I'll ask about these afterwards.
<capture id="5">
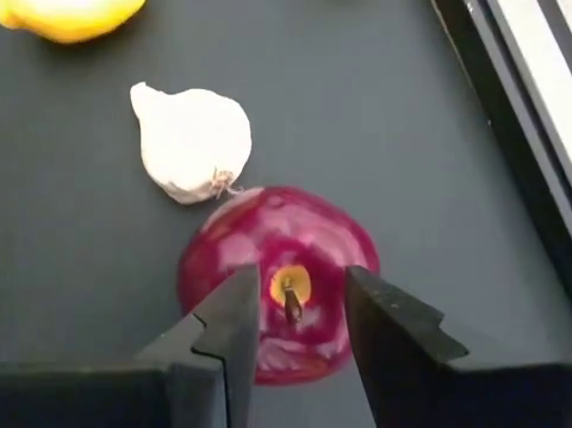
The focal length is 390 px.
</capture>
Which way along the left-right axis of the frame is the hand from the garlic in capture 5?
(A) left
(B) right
B
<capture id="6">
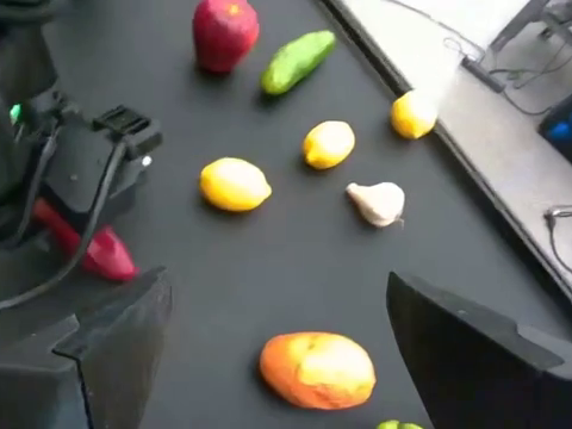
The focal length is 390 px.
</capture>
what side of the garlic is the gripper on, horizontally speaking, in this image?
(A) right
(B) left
B
